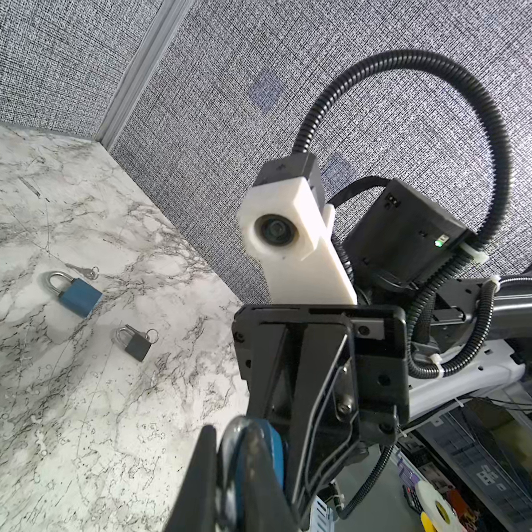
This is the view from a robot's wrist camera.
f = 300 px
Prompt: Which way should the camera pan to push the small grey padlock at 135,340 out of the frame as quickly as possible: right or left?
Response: right

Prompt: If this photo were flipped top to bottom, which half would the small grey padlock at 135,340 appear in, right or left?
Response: left

